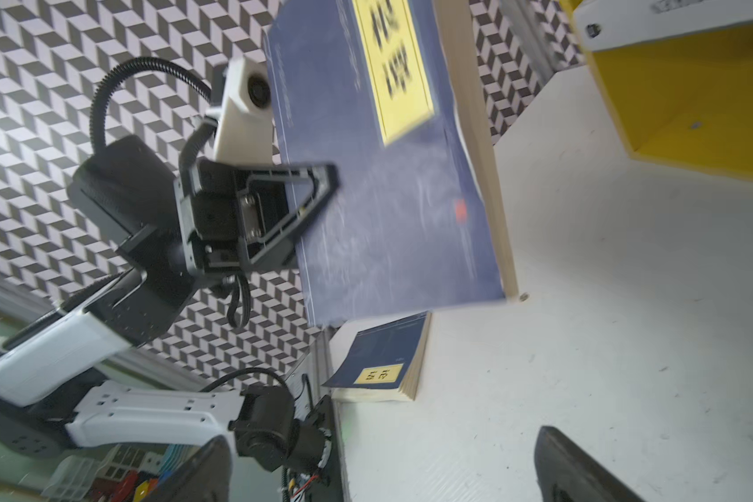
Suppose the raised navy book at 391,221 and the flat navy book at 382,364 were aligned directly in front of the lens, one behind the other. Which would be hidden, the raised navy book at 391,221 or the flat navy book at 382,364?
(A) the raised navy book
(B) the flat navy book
(B) the flat navy book
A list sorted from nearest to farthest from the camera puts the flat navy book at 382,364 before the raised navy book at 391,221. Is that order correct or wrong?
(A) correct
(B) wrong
(B) wrong
